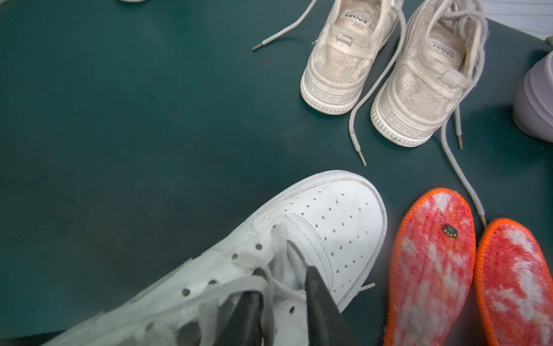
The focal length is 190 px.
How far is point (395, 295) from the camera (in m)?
0.18
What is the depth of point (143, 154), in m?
0.23
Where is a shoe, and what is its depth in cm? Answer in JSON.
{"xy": [319, 226], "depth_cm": 14.0}
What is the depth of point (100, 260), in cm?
18.8
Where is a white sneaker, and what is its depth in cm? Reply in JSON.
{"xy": [352, 43], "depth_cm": 19.3}
